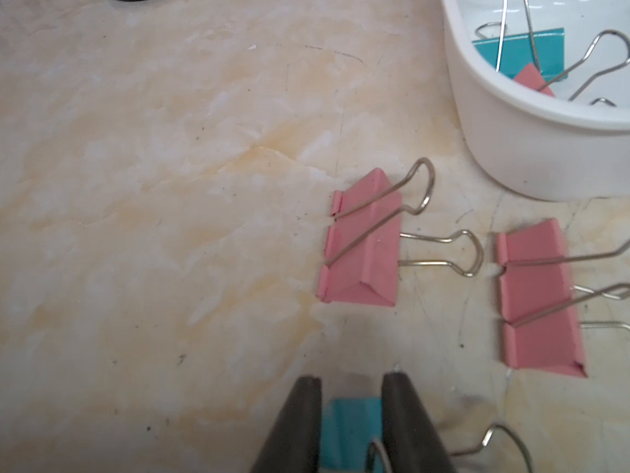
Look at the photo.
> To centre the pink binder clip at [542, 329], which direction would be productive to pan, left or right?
right
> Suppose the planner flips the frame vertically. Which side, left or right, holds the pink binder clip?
right
